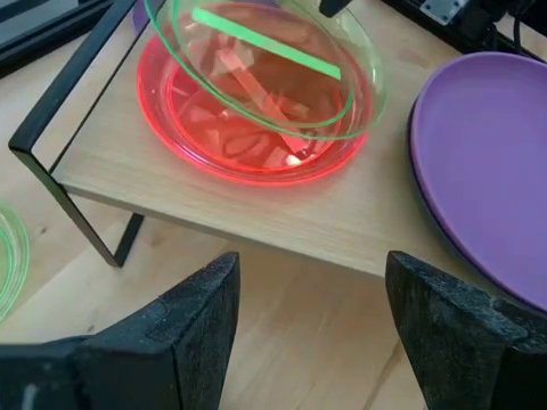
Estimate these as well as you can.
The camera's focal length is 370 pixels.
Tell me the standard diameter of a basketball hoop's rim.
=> A standard basketball rim is 18 inches, or about 46 cm, in diameter.
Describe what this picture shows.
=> Two dark gripper fingers reach toward a small wooden shelf with a black metal frame, which holds translucent red and green round dishes, with a purple plate to the right.
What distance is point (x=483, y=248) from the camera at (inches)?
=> 8.7 inches
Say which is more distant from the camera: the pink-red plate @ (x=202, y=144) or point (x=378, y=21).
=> point (x=378, y=21)
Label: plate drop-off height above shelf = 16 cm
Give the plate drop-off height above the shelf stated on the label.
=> The plate drop-off height above the shelf is 16 cm.
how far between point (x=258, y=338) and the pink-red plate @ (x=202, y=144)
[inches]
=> 7.4 inches
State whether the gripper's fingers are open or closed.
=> The gripper's fingers are open.
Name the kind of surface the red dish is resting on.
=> A light wooden shelf
